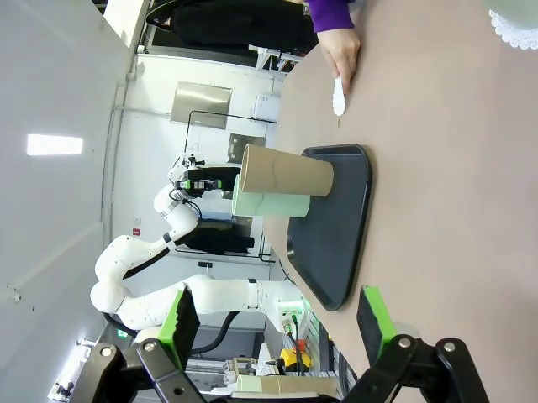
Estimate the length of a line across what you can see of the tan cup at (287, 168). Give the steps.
Actual size ≈ 7.0 cm
Endpoints: (286, 193), (288, 153)
Apparent size = √((288 − 286)² + (193 − 153)²) = 40 px
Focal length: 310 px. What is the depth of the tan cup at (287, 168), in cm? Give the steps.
Distance from the camera = focal length × actual size / apparent size = 310 × 7.0 / 40 = 54.2 cm
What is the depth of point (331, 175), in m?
0.532
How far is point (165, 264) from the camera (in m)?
4.089
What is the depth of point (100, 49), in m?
2.683
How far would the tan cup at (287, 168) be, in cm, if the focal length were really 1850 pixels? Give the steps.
Distance from the camera = focal length × actual size / apparent size = 1850 × 7.0 / 40 = 323.8 cm
